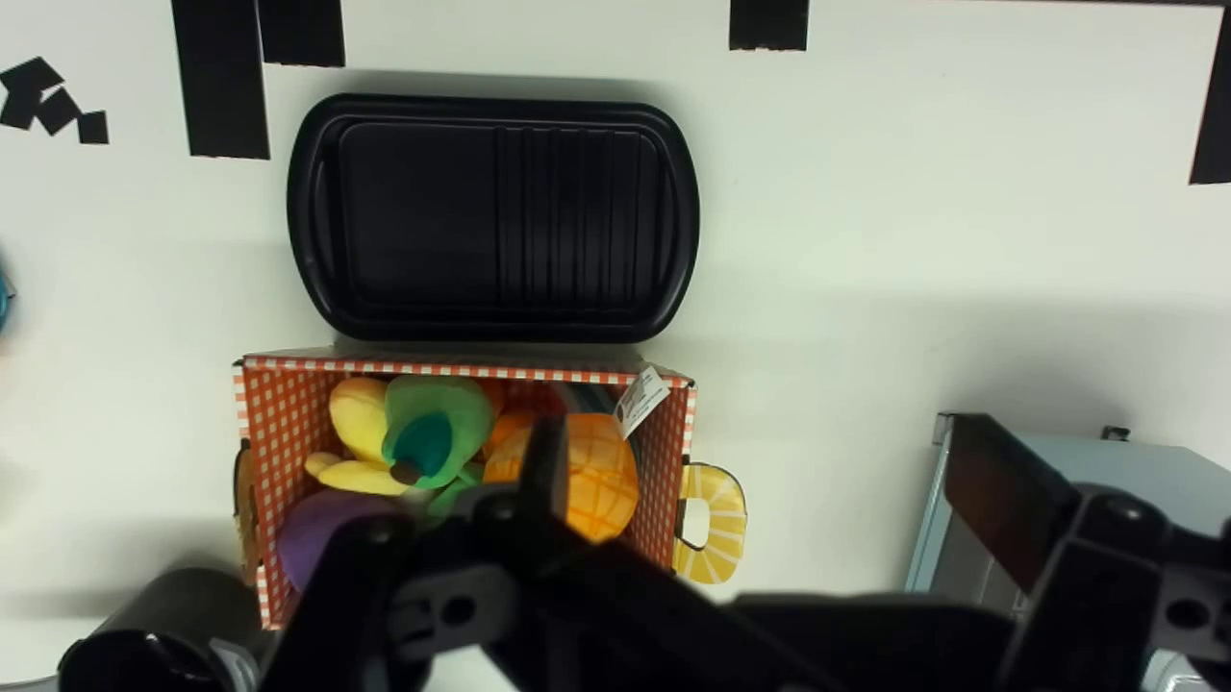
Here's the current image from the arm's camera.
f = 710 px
What's the lid at pixel (493, 217)'s width? Round it. Reply in plain English.
I'd say 15 cm.
How long is the lid at pixel (493, 217) physically? Round it. Reply in plain English.
26 cm end to end.
